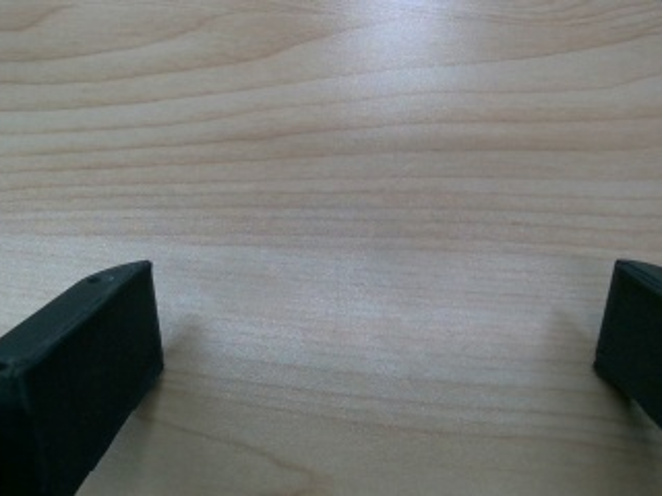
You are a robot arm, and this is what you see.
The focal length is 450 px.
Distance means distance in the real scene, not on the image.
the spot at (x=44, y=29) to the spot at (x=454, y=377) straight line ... 17 centimeters
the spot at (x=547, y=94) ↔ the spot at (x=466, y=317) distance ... 7 centimeters
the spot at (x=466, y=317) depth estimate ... 10 centimeters
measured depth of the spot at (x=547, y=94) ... 12 centimeters
